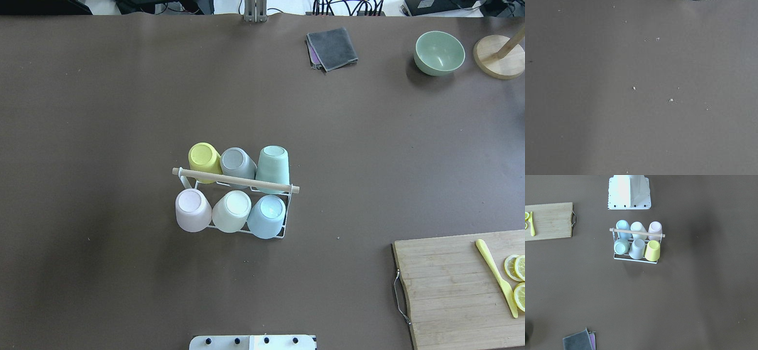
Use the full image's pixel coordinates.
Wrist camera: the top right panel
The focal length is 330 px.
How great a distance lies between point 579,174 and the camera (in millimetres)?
347

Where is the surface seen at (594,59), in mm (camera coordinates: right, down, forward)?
(-47, -28, 332)

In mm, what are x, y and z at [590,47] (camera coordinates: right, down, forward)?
(-51, -40, 331)

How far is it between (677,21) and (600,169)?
0.563ft

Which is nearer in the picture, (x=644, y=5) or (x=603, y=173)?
(x=644, y=5)

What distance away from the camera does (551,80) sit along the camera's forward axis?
1.099 ft

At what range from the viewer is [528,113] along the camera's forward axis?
13.37 inches

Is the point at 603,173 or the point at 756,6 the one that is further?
the point at 603,173

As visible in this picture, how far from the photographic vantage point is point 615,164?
1.133 ft

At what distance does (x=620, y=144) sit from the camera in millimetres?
342

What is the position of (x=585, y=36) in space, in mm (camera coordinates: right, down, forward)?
(-56, -51, 329)

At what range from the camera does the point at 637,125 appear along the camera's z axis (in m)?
0.340

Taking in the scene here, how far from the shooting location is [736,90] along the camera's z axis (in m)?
0.335

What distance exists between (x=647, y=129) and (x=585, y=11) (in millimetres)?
135

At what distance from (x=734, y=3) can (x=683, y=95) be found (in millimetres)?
106

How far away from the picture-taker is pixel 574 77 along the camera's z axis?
335 mm

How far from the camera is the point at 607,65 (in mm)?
333

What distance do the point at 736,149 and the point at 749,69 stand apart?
3.33 inches

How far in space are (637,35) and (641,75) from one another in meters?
0.041

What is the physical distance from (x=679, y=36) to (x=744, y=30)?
66 millimetres
